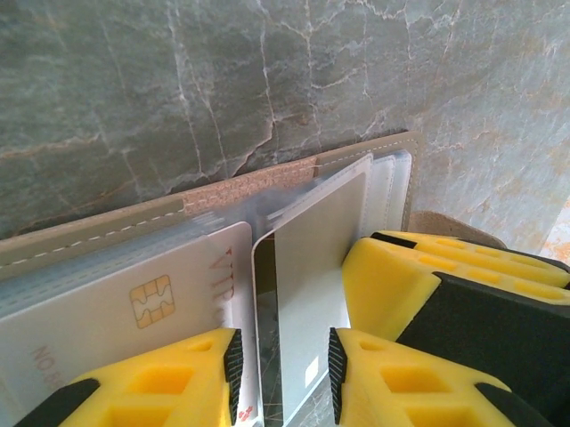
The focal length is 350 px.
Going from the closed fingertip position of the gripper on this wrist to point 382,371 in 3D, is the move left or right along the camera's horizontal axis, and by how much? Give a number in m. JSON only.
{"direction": "right", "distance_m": 0.019}

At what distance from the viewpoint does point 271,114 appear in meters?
0.088

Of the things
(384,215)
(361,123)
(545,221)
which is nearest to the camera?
(361,123)

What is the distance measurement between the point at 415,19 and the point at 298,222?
7.6 centimetres

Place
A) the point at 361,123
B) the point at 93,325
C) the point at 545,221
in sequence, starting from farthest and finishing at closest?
the point at 545,221
the point at 361,123
the point at 93,325

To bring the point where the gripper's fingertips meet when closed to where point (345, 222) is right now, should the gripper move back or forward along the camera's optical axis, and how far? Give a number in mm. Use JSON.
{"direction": "forward", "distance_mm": 26}

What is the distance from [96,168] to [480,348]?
0.303 ft

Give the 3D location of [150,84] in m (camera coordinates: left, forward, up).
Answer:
(0.025, 0.067, 0.025)

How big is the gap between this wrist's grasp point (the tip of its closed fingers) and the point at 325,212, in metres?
0.040

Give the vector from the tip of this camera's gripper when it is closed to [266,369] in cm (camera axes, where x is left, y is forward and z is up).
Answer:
(0.6, 2.2, -1.7)

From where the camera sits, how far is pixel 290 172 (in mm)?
99

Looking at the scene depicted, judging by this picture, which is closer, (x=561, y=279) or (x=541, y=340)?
(x=541, y=340)

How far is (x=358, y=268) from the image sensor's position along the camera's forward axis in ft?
0.380

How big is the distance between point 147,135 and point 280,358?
85 millimetres

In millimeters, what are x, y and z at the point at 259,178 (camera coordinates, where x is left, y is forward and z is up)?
(6, 92, 9)

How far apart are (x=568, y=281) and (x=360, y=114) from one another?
80mm

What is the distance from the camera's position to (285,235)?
0.320 ft

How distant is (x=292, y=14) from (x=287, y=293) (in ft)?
0.248

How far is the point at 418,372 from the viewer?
0.070 m

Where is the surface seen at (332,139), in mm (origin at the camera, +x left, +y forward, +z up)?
(-16, 107, 23)

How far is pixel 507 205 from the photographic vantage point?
0.280m

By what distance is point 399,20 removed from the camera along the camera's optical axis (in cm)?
10.6

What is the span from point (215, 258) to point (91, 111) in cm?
4.0

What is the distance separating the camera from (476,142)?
18.4 cm

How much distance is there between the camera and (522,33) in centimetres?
16.8

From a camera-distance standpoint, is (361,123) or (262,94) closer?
(262,94)
